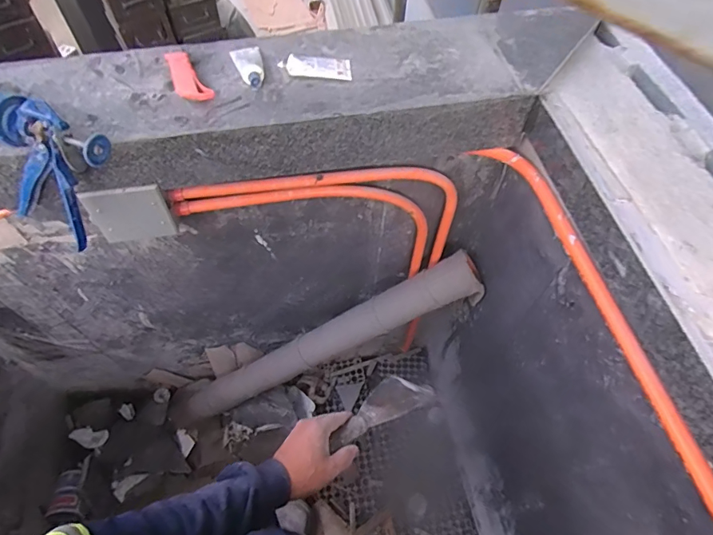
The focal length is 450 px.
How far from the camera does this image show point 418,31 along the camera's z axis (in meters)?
0.73

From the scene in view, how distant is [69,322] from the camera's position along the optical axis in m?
1.07

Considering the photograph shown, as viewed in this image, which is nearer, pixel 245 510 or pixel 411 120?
pixel 245 510

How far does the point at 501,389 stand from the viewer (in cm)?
103.1

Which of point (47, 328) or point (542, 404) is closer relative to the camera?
point (542, 404)

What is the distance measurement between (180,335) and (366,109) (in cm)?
91.1

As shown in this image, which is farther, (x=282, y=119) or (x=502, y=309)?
(x=502, y=309)

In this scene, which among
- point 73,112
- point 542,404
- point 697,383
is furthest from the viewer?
point 542,404

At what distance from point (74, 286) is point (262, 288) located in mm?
426

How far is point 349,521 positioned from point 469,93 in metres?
1.24

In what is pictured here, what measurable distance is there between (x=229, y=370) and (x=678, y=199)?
1.25 m

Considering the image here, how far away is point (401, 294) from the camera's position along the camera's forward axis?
3.451 feet

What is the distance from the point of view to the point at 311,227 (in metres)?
0.92

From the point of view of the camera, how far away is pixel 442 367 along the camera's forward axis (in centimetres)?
149.0

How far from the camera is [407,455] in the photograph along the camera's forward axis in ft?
4.85

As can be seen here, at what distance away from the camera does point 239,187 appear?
739mm

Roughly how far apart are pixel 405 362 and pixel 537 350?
84.9 cm

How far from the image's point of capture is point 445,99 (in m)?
0.65

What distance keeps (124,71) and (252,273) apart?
1.683ft

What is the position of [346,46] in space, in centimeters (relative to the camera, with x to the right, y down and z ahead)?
(-1.7, -35.2, 71.1)

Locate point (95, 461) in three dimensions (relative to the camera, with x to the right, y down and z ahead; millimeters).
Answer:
(-819, 607, 1347)

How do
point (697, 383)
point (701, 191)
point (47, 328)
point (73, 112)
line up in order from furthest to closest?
point (47, 328)
point (73, 112)
point (701, 191)
point (697, 383)

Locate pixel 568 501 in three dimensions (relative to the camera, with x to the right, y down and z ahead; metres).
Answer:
(0.374, 0.415, 0.817)
